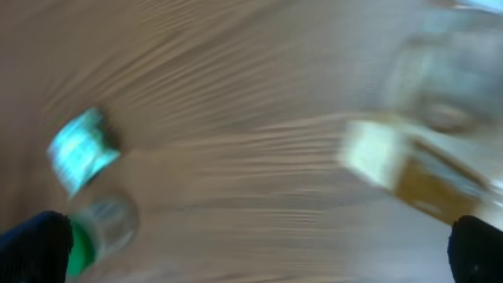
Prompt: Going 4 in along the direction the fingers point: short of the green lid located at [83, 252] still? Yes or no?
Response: yes

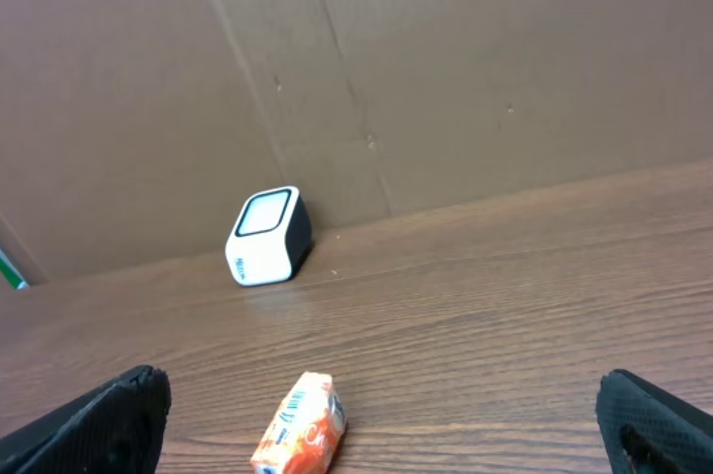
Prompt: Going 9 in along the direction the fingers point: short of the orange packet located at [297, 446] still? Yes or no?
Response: no

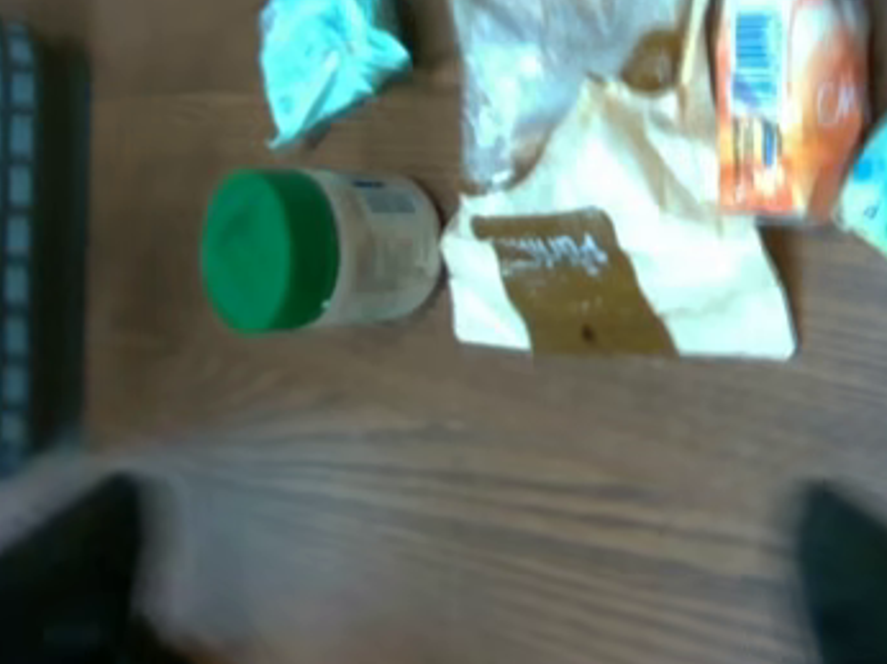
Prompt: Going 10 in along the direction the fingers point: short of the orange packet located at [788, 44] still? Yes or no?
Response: no

